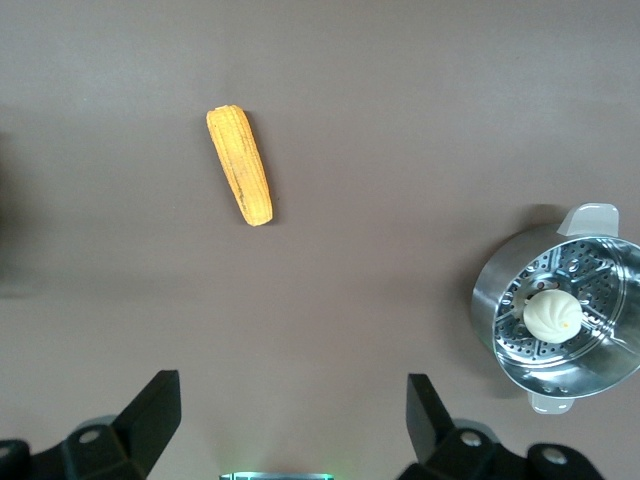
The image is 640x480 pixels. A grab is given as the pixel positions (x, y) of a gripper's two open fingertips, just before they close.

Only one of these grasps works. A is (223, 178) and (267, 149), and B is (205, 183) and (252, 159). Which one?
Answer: A

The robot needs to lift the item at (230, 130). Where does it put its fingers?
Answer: [[221, 174], [269, 158]]

